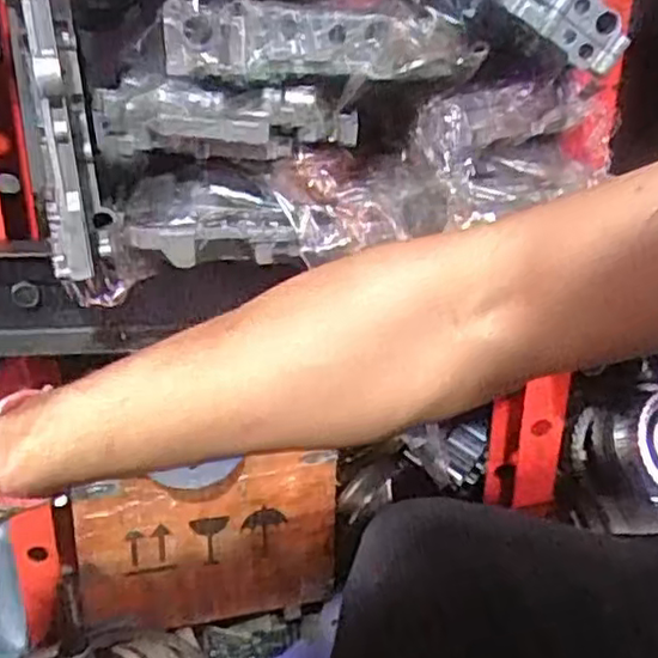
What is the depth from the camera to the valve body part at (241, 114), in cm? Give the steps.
Opposite edges: (92, 117), (357, 120)
Physical span parallel to the image plane ≈ 19.5 cm
Apparent span = √((357 − 92)² + (120 − 117)²) = 265 px
Focal length ≈ 770 px
Distance = focal length × physical span ÷ apparent span = 770 × 19.5 ÷ 265 = 56.7 cm
